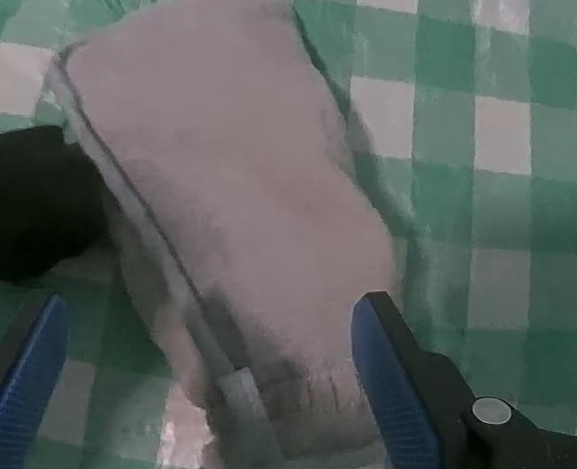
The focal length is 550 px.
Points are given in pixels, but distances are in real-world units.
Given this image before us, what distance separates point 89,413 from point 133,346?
0.033 m

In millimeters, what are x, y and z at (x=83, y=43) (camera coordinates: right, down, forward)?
(-88, -82, 216)

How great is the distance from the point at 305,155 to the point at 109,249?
0.293 ft

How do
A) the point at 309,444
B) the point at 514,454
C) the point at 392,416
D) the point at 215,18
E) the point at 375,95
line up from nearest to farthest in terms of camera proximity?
the point at 514,454
the point at 392,416
the point at 309,444
the point at 215,18
the point at 375,95

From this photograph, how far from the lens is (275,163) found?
0.187m

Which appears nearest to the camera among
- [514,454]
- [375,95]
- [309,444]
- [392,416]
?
[514,454]

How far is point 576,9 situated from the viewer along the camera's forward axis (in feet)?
0.768

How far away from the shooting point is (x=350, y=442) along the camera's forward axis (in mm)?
156

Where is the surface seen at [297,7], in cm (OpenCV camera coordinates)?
(0.6, -10.2, 23.2)

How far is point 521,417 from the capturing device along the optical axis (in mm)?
79

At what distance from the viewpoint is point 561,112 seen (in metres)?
0.238

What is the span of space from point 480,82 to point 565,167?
5.8 centimetres

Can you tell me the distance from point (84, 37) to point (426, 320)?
7.50 inches

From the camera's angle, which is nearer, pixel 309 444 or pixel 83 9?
pixel 309 444

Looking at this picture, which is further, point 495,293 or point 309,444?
point 495,293

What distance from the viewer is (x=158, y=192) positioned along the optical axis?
0.628 feet

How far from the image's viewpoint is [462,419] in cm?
8.0

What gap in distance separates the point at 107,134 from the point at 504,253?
0.174 metres

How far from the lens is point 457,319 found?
22.1cm

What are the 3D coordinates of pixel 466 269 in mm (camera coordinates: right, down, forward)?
(76, 16, 225)

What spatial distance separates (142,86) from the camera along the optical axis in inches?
8.05

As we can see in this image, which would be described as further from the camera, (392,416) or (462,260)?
(462,260)

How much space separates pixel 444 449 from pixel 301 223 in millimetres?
110
